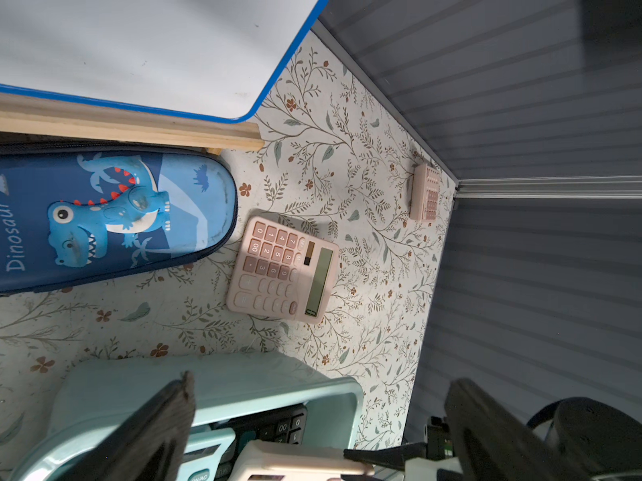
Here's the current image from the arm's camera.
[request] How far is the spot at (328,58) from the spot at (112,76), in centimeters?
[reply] roughly 32.8 cm
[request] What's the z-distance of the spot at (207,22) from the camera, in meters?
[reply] The camera is 0.153 m from the spot at (207,22).
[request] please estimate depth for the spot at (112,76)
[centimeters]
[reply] 16.4 cm or so.
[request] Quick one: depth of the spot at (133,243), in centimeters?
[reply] 24.0 cm, roughly.
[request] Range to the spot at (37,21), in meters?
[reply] Around 0.131 m.
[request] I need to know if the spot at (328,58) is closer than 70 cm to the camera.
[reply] yes
